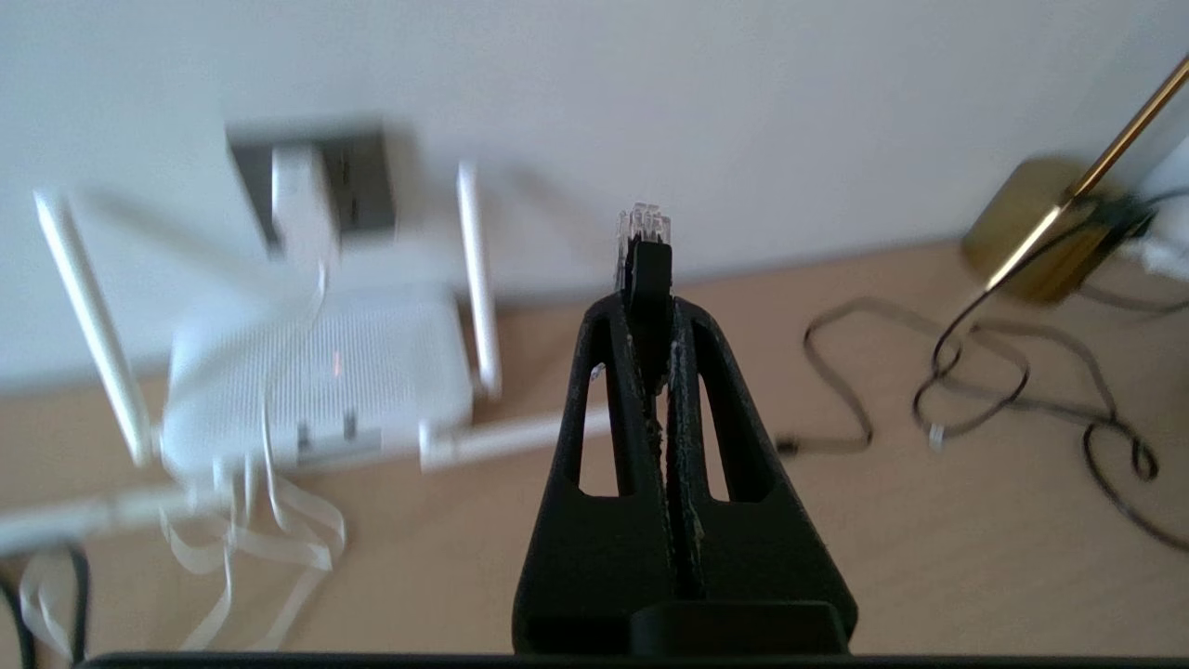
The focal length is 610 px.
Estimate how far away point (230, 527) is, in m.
0.42
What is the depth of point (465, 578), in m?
0.41
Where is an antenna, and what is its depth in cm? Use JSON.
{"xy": [56, 216], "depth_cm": 36.0}
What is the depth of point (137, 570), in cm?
39.6
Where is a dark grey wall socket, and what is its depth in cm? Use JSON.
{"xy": [348, 147], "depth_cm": 38.8}
